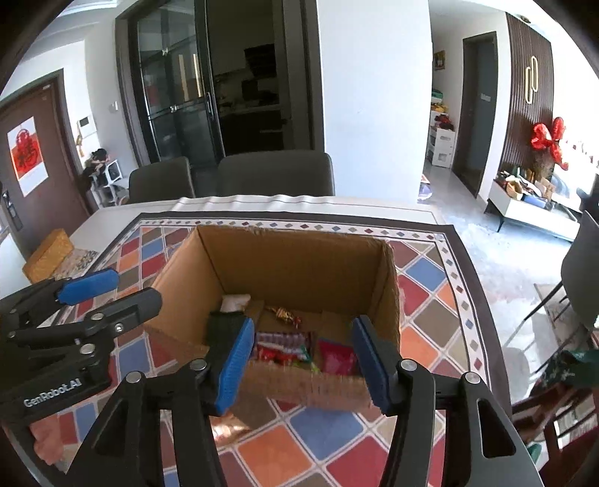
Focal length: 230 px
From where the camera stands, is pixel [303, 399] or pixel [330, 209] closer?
pixel [303, 399]
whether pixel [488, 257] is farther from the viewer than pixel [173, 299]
yes
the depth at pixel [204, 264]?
about 29.4 cm
